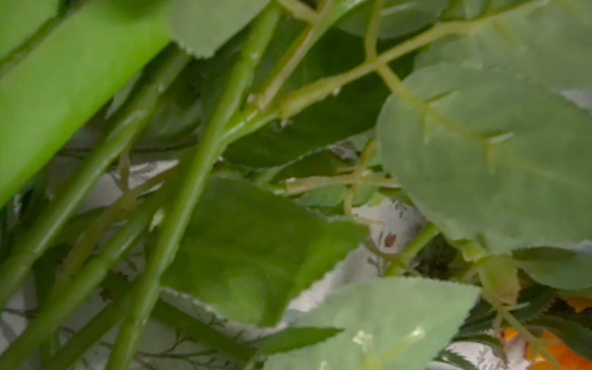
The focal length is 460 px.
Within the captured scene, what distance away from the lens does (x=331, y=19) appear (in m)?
0.104

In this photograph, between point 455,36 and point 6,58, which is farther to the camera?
point 455,36

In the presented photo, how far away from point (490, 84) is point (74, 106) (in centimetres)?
8.6

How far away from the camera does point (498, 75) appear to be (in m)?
0.112

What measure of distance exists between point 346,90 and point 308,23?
21 millimetres

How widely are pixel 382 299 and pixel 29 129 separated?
0.281ft

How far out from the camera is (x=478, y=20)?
0.390 ft

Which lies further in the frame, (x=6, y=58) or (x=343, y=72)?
(x=343, y=72)

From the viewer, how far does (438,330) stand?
4.74 inches

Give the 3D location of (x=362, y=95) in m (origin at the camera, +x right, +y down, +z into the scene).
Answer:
(0.014, -0.019, 0.118)

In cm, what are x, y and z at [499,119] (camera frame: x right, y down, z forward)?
(4.0, -1.2, 11.3)

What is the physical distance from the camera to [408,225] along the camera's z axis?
205mm

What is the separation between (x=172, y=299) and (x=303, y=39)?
0.266 feet

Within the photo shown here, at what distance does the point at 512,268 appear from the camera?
0.177 metres

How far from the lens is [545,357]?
0.754 ft

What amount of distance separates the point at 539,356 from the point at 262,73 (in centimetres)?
20.4

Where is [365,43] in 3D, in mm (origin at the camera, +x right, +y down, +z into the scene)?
(14, -28, 115)

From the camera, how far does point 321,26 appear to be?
0.334 ft

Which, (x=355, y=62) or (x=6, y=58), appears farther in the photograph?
(x=355, y=62)

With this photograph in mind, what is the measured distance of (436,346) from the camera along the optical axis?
120 mm

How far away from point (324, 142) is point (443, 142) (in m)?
0.025
